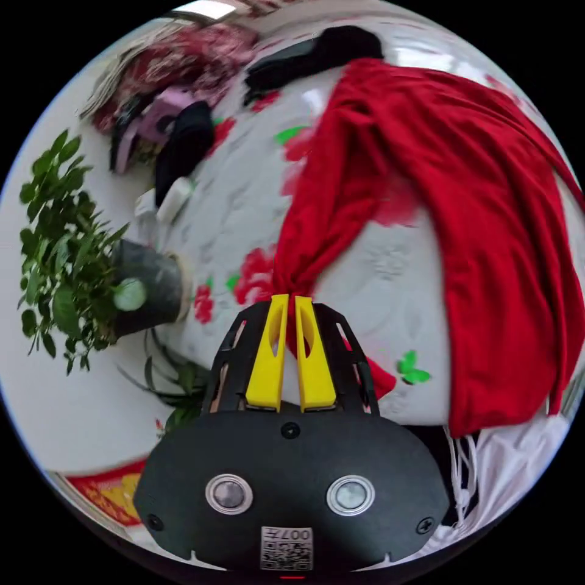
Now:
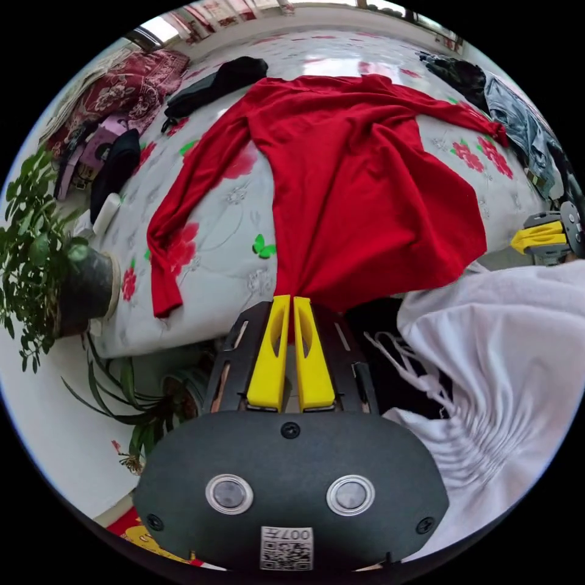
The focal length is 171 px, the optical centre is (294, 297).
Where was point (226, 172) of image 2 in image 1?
[372, 206]
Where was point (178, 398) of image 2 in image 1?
hidden
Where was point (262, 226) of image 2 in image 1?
[418, 335]
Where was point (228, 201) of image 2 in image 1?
[374, 266]
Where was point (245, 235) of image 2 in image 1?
[393, 338]
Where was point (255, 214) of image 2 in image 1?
[413, 311]
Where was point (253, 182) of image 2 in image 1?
[418, 249]
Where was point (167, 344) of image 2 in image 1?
hidden
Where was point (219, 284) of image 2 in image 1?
hidden
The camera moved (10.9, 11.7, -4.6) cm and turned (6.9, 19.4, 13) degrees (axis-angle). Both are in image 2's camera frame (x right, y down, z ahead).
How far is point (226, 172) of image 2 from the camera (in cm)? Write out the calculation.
In image 1: (372, 206)
Lens distortion: too large to triangulate
Depth ≈ 21.2 cm
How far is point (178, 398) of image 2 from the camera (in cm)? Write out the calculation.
In image 1: hidden, so can't triangulate
Depth ≈ 50.7 cm
